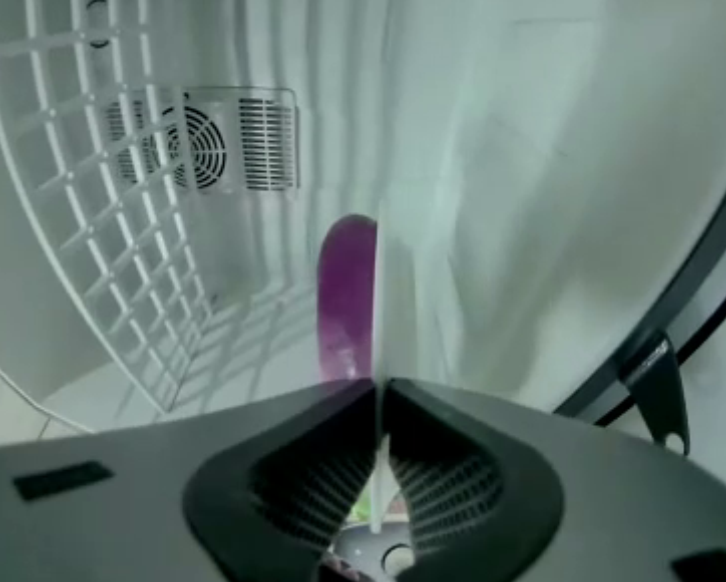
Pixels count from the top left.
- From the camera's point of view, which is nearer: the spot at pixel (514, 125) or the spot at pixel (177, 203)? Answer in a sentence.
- The spot at pixel (514, 125) is the nearer one.
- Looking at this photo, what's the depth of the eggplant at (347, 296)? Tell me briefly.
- Maybe 0.15 meters.
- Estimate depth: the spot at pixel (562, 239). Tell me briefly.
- Somewhere near 0.11 meters.
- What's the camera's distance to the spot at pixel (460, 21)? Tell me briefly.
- Close to 0.17 meters.
